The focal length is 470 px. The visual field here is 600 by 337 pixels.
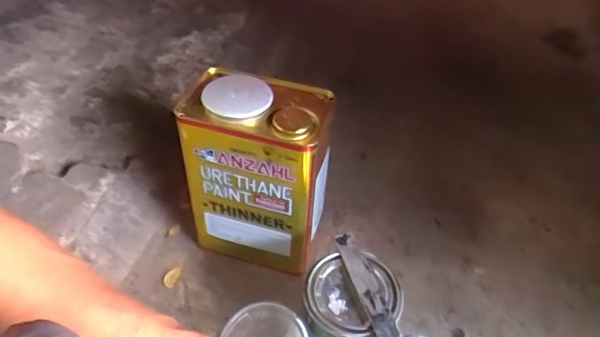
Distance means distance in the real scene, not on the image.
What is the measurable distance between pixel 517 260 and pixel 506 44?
1075 millimetres

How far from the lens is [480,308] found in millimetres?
616

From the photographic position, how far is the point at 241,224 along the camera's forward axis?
0.606m

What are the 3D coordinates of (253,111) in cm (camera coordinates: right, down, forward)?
(-5.1, -6.2, 50.7)

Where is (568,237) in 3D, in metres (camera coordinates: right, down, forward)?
(0.396, 0.101, 0.691)

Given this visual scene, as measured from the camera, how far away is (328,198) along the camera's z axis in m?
0.740

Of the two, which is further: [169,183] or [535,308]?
[169,183]

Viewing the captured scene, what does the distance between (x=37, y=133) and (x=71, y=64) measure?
19.4 centimetres

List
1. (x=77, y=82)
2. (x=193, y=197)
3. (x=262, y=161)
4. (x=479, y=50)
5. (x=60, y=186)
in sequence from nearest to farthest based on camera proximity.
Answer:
(x=262, y=161), (x=193, y=197), (x=60, y=186), (x=77, y=82), (x=479, y=50)

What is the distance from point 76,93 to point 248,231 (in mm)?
465

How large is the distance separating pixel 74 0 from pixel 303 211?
2.840 feet

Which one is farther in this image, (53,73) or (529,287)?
(53,73)

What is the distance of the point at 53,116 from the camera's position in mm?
805

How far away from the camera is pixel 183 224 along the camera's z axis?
2.349ft

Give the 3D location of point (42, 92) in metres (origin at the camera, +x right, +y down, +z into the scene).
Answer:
(-0.464, -0.137, 0.838)

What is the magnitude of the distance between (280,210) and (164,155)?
0.272m

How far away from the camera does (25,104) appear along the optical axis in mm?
807

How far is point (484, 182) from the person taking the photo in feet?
2.507

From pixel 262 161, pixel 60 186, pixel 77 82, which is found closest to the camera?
pixel 262 161

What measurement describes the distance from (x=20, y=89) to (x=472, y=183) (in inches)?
31.57

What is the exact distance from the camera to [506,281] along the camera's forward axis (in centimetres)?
64.3

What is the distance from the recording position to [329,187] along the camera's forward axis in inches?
29.37

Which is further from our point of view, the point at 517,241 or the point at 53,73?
the point at 53,73
